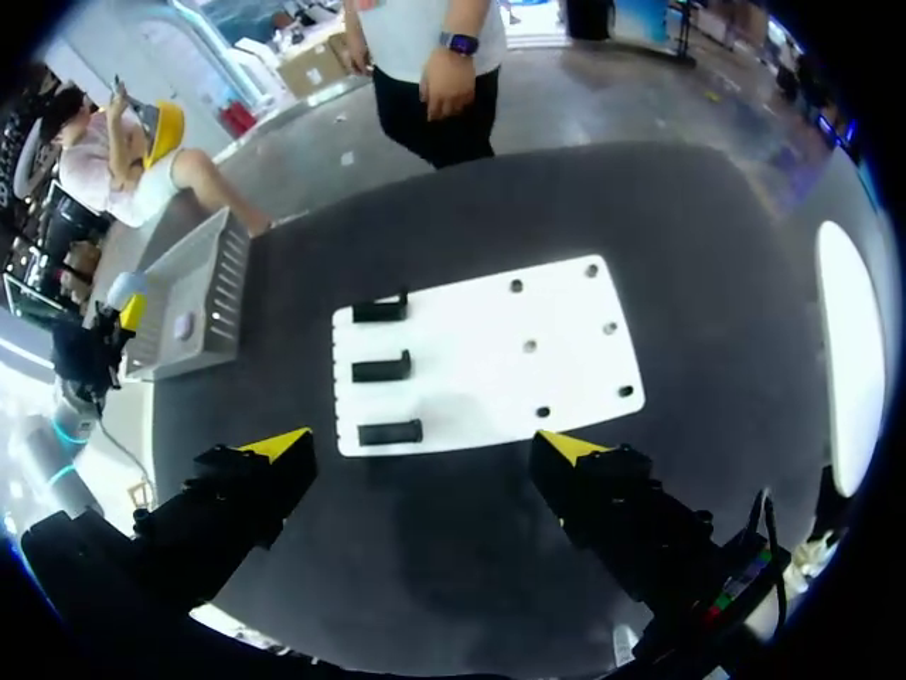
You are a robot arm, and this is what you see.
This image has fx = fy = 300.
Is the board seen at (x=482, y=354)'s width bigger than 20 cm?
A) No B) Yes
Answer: A
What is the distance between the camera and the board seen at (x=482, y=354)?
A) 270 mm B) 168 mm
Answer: A
